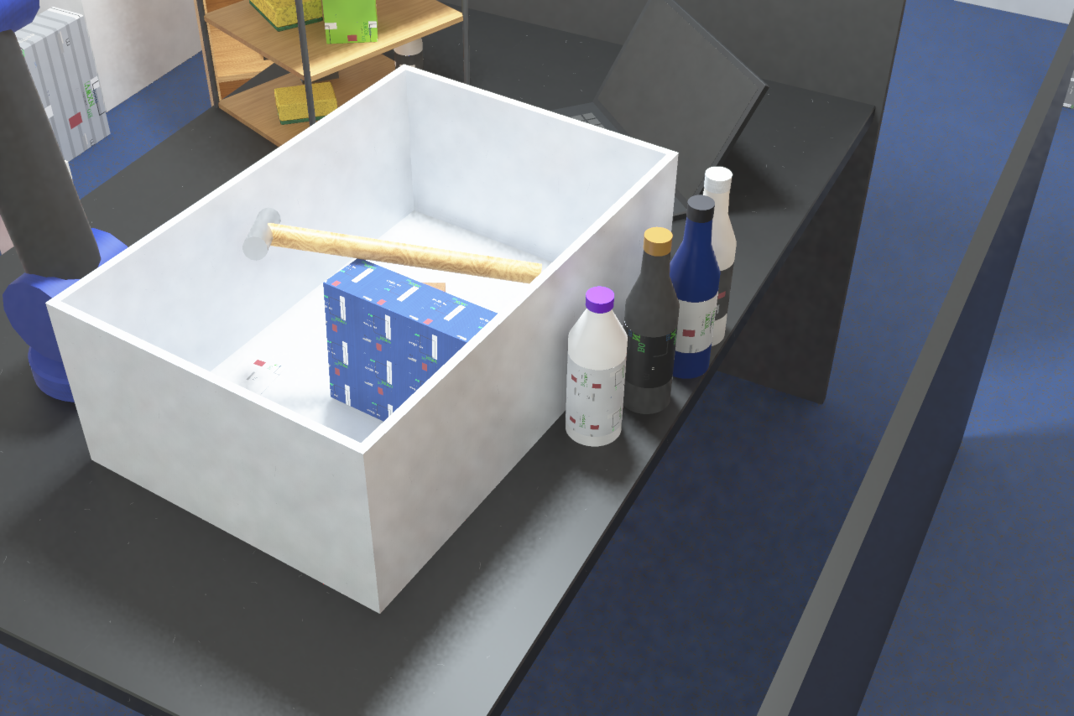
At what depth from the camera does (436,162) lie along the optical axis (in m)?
1.759

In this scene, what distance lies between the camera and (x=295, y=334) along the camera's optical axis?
1624mm

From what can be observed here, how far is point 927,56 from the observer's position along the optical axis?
356.2 cm

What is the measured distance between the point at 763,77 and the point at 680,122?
1.118 feet

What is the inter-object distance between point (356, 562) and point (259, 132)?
93.5 cm

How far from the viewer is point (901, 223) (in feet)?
9.677

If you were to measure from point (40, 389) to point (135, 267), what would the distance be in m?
0.250

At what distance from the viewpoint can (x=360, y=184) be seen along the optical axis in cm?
170.0

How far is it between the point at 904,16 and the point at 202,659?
3.112 m

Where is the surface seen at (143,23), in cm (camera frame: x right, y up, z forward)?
(-99.0, 84.2, 330.6)

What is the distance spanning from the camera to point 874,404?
8.154 feet

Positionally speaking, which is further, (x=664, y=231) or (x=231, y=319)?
(x=231, y=319)

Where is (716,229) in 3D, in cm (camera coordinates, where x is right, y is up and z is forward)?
(20.8, 14.9, 151.7)

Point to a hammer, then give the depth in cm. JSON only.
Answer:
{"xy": [380, 251], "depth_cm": 146.0}

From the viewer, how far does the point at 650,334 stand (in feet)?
4.745

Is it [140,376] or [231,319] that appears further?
[231,319]

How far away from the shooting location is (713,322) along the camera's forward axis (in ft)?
5.050

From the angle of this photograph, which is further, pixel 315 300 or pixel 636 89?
pixel 636 89
